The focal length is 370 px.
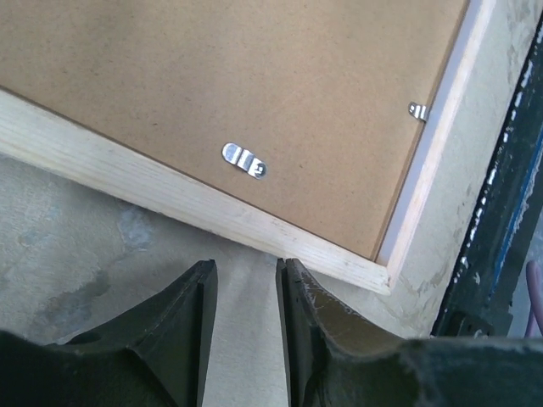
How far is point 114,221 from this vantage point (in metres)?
0.132

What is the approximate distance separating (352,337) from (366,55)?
0.153 metres

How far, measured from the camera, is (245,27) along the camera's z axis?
14.1cm

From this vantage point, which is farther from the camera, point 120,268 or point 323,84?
point 323,84

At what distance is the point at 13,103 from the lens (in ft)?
0.307

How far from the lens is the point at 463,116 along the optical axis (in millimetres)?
264

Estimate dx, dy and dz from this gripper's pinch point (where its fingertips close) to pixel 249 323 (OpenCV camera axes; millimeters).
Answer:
(-2, 32, 28)

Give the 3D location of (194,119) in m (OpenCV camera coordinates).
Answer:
(-0.028, -0.031, 0.134)

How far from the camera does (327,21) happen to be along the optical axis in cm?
16.5

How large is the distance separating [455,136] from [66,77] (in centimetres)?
24.6

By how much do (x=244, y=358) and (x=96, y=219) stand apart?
9.9cm

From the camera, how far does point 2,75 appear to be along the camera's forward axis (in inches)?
3.92

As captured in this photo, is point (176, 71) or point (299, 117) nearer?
point (176, 71)

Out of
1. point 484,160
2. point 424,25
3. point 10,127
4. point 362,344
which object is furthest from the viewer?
point 484,160

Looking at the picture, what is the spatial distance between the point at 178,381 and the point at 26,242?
0.239ft

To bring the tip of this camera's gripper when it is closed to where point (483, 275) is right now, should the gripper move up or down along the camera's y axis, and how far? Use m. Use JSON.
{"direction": "down", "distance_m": 0.036}

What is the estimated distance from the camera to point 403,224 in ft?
0.675

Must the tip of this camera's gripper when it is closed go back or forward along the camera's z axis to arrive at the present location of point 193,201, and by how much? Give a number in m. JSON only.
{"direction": "back", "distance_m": 0.021}

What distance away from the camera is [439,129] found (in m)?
0.214

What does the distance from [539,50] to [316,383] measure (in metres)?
0.376

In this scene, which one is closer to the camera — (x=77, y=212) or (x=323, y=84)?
(x=77, y=212)

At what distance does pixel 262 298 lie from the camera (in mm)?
178

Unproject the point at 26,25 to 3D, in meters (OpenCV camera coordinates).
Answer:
(-0.069, -0.050, 0.102)

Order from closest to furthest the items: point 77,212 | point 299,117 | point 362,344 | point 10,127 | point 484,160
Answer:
point 362,344 → point 10,127 → point 77,212 → point 299,117 → point 484,160

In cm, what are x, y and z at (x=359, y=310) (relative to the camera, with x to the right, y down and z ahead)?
(5.4, 6.6, 22.5)

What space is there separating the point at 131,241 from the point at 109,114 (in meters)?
0.047

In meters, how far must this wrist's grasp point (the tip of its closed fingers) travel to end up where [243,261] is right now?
0.021
